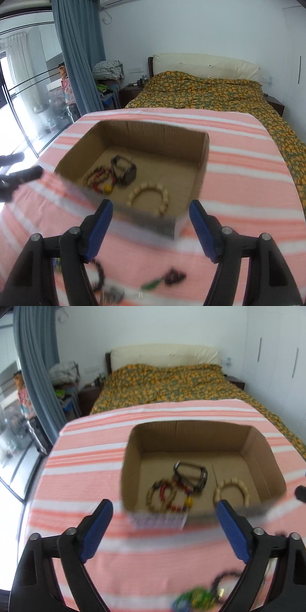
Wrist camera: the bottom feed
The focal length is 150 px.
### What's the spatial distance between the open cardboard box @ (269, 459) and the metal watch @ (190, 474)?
18.7 cm

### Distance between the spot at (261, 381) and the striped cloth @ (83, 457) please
265.8 cm

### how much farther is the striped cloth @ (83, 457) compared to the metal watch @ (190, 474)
7.3 cm

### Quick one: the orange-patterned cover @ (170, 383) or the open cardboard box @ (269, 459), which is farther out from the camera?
The orange-patterned cover

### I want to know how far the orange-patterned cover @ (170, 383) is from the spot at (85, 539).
185.0 cm

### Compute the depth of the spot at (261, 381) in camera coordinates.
164.0 cm

